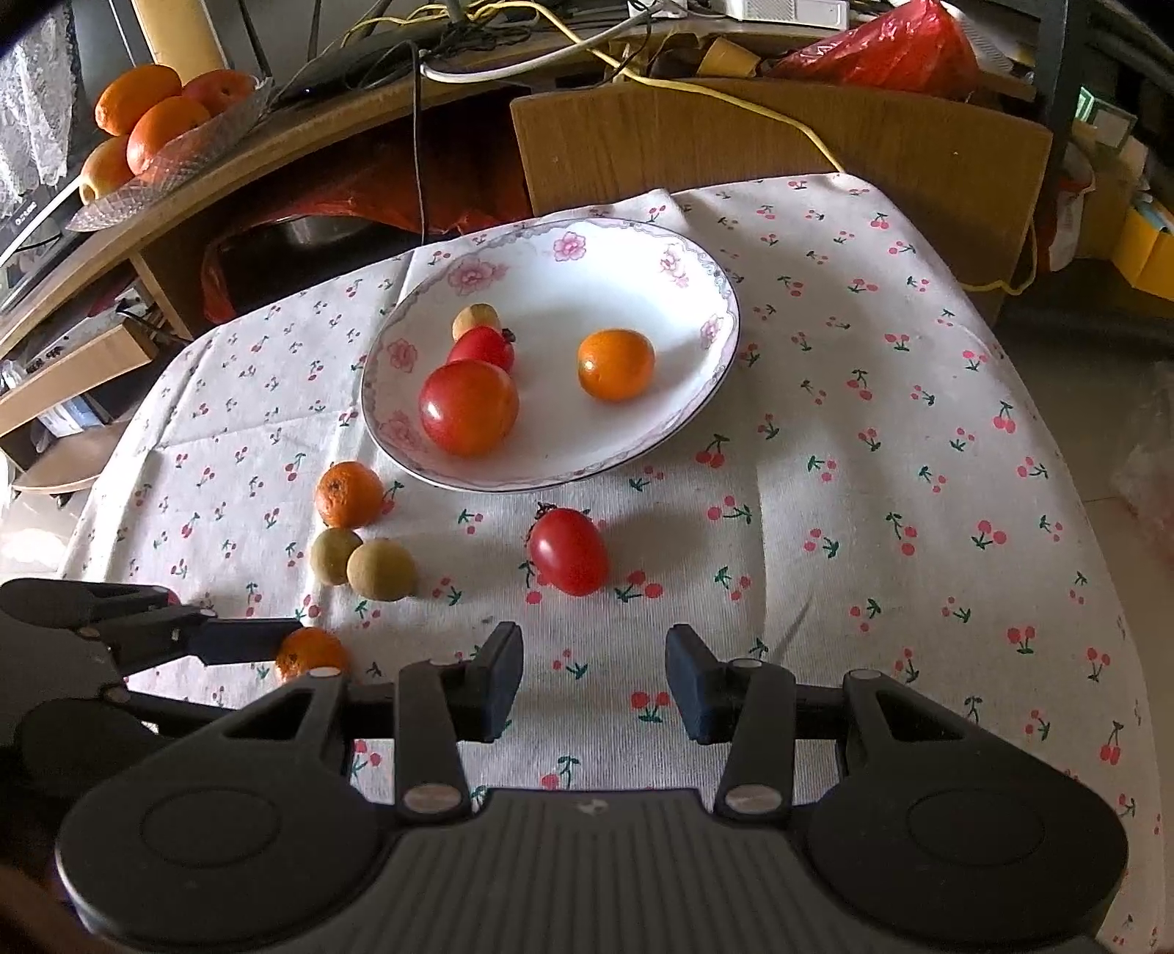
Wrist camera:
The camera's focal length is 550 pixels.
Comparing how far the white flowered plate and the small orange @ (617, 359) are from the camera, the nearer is the small orange.
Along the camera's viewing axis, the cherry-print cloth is 0.20 meters out.
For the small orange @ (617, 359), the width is 0.03 meters.
